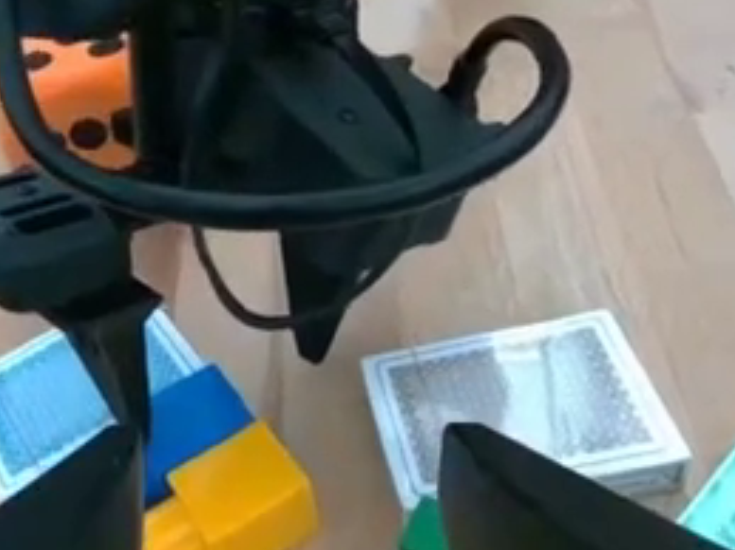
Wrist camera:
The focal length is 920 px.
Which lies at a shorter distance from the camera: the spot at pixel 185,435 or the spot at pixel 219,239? The spot at pixel 185,435
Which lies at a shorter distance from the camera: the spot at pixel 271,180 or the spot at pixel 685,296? The spot at pixel 271,180
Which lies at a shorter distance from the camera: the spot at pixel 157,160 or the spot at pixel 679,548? The spot at pixel 679,548
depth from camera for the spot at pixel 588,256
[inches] Roughly 15 inches
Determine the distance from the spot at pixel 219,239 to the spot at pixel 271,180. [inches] Roughly 7 inches
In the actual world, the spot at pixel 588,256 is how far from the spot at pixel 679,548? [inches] Roughly 13 inches
